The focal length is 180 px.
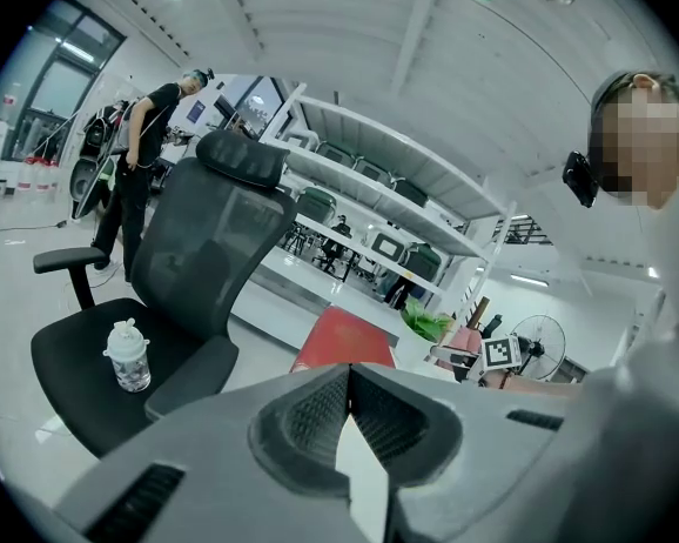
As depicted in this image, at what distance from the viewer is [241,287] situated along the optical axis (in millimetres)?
477

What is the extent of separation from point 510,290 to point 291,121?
835.8 cm

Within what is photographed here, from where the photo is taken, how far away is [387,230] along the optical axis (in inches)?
48.35

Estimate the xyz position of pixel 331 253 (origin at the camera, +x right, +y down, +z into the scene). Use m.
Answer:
(-0.160, -0.384, 3.693)

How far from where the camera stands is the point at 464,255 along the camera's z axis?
4.531 ft

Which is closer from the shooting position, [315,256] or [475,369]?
[475,369]

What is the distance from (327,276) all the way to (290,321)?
1.751 feet

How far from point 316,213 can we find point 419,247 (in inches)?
31.44

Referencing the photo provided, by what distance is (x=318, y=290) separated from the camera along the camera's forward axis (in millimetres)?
1206

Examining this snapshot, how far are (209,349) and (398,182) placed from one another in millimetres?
1362

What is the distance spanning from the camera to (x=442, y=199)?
1.512 meters

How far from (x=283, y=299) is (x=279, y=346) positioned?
1.901 ft

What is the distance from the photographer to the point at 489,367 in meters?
0.251

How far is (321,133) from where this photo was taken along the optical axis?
141.4 cm

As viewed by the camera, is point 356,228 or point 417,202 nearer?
point 417,202

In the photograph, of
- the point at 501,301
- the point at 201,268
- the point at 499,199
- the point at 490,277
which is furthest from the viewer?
the point at 490,277

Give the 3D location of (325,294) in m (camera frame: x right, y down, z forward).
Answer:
(-0.094, 0.158, 1.213)

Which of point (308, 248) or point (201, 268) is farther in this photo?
point (308, 248)

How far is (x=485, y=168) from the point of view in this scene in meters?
1.587

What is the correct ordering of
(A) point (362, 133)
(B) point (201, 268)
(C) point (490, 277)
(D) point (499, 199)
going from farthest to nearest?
(C) point (490, 277)
(D) point (499, 199)
(A) point (362, 133)
(B) point (201, 268)

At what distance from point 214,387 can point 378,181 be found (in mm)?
1357

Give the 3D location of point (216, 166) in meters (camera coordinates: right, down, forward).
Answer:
(-0.397, -0.341, 0.463)

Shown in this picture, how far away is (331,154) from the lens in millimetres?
1163
